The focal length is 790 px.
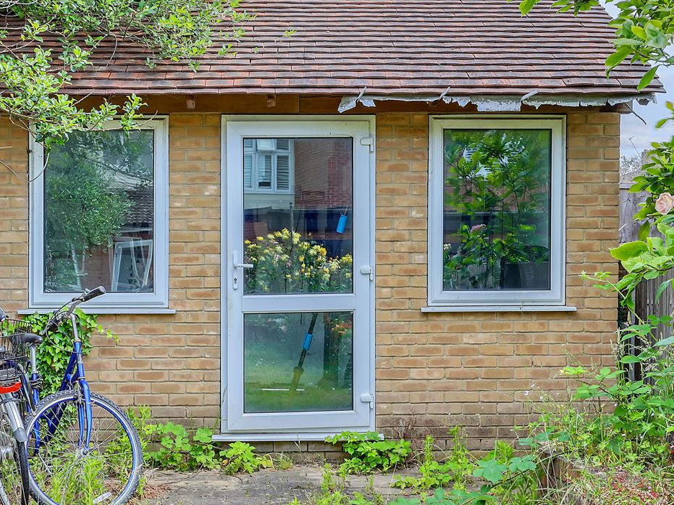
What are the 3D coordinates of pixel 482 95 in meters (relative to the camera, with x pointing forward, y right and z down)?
(5.66, 1.03, -1.12)

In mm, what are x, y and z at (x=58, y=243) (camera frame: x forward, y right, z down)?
(5745, -2072, -69)

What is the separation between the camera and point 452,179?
6071 mm

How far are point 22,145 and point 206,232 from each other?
4.92 feet

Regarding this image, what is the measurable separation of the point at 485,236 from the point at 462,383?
1.13 metres

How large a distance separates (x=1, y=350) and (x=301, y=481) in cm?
214

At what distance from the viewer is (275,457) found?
579 centimetres

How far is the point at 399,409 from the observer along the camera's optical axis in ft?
19.5

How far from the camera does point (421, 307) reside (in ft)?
19.6

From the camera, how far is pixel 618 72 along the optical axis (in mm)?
5990

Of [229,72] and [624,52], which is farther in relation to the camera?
[229,72]

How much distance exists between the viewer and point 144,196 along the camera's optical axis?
5.84 metres

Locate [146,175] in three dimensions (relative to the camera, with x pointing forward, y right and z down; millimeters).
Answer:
(5840, -1432, -577)

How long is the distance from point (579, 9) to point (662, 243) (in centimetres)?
142

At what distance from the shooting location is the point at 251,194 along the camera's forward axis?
5.88 meters

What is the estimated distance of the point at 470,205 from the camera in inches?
239

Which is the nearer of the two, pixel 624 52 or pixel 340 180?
pixel 624 52

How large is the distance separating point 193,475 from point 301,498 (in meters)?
0.92

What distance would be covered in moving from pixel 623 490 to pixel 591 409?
205cm

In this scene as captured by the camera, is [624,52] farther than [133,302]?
No

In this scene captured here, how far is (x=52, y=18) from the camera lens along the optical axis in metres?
5.62
